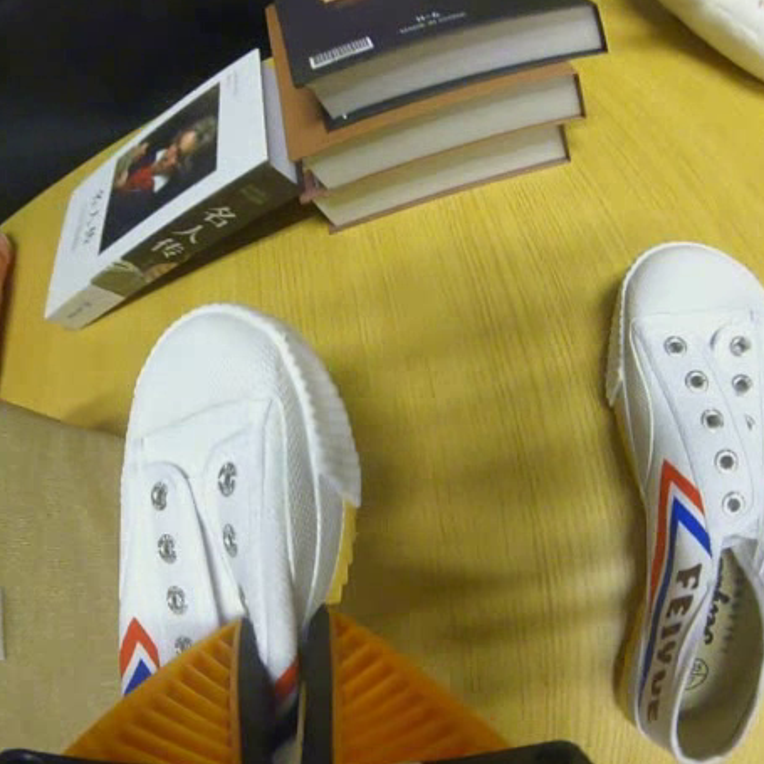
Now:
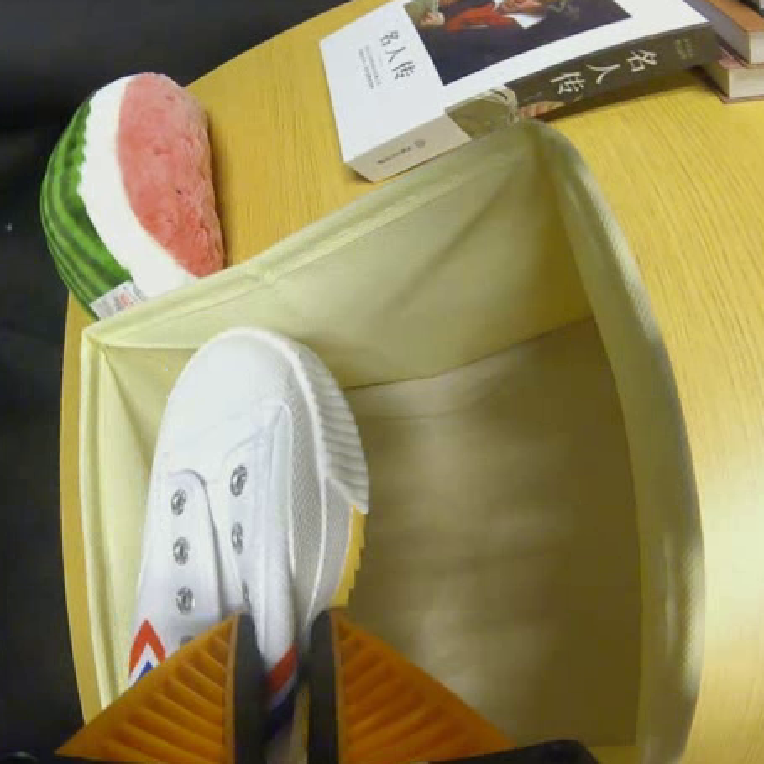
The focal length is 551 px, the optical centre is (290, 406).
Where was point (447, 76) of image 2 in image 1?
[103, 244]
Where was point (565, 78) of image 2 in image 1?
[163, 244]
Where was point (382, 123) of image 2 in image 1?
[66, 286]
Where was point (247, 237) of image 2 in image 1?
[11, 362]
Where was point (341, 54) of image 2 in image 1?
[74, 210]
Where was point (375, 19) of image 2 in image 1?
[101, 173]
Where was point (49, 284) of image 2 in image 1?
out of view
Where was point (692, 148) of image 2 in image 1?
[278, 289]
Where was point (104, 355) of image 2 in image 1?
out of view
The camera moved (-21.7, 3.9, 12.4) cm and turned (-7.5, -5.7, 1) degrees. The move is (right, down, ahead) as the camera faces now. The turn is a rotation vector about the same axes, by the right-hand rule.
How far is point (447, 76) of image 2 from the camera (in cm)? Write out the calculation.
Match in image 1: (103, 244)
Lens distortion: too large to triangulate
Estimated depth ≈ 28.4 cm
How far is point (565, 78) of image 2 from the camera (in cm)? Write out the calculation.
Match in image 1: (163, 244)
Lens distortion: too large to triangulate
Estimated depth ≈ 23.6 cm
